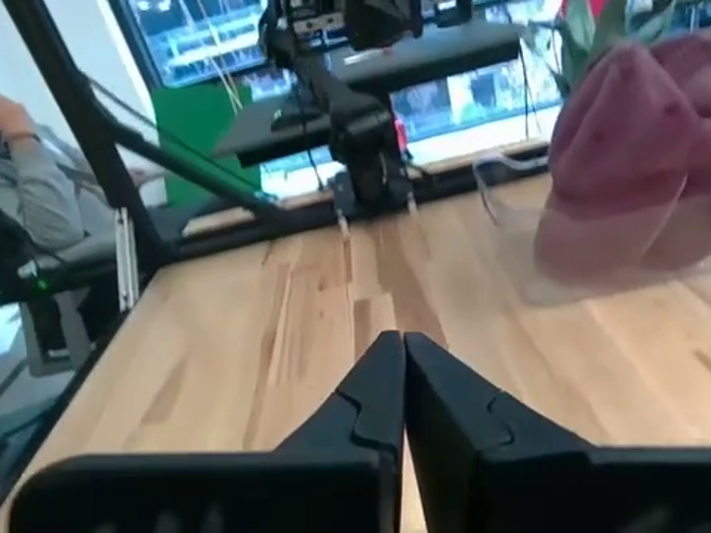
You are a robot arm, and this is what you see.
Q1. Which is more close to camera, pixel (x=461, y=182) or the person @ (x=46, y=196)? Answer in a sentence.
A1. Pixel (x=461, y=182) sits closer.

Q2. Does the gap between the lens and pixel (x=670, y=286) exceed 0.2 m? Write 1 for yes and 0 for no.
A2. 1

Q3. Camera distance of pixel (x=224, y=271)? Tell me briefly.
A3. Estimated at 0.710 m.

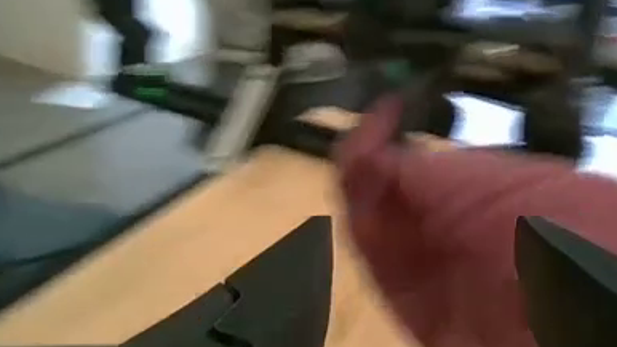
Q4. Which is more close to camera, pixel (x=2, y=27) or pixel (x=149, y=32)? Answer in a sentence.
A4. Pixel (x=149, y=32) sits closer.

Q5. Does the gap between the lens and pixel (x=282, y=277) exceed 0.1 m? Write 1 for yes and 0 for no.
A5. 0

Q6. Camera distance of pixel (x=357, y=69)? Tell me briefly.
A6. Estimated at 0.292 m.

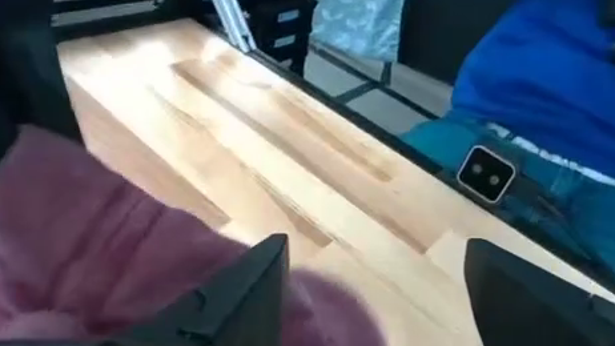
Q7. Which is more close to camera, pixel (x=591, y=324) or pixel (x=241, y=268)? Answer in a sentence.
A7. Pixel (x=591, y=324) sits closer.

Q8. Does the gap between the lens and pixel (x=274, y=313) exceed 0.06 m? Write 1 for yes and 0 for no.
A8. 1

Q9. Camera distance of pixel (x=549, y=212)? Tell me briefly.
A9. Estimated at 0.360 m.

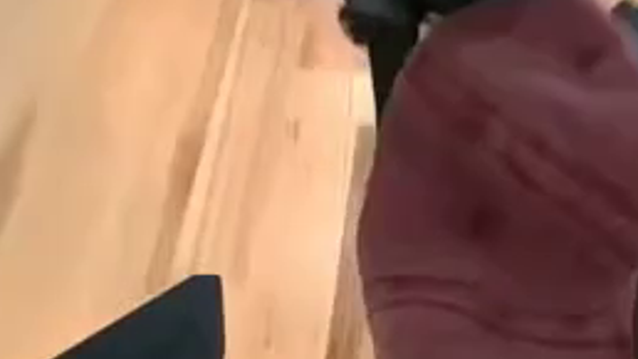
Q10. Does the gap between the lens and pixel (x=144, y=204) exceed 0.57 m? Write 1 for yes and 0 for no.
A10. 0

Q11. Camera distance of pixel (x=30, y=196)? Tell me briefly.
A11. Estimated at 0.454 m.

